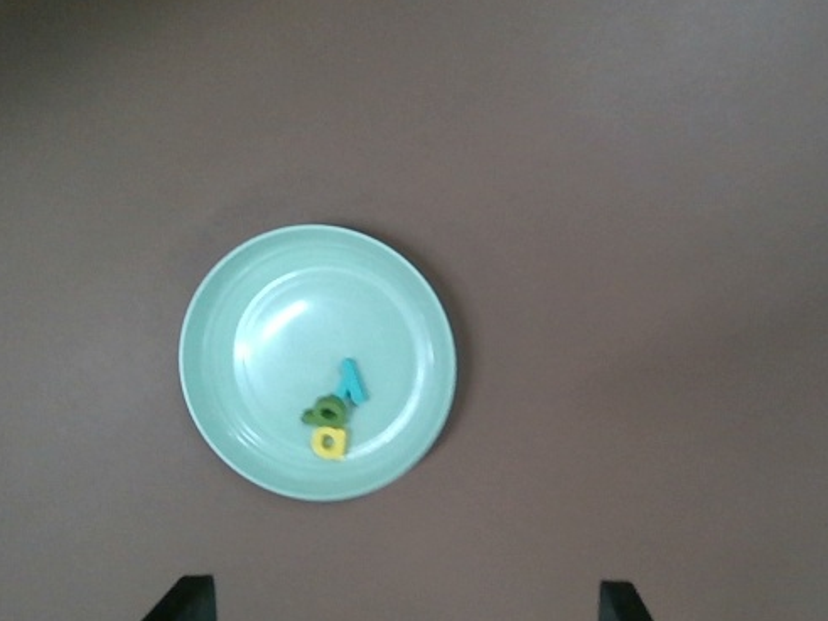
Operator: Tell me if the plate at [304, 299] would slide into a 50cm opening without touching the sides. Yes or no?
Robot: yes
